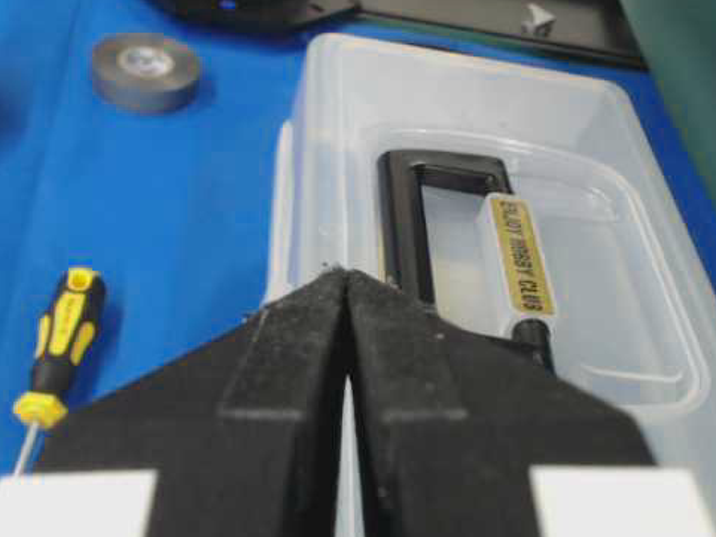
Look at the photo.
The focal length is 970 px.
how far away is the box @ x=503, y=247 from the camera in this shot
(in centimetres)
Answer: 41.9 cm
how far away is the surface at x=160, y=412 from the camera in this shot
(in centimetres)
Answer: 10.1 cm
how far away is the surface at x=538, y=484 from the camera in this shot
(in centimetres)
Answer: 8.4 cm
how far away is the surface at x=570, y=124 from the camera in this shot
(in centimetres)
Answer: 50.2 cm
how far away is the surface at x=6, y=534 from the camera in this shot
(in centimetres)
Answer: 7.9 cm
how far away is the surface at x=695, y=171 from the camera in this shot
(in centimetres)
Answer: 62.4 cm
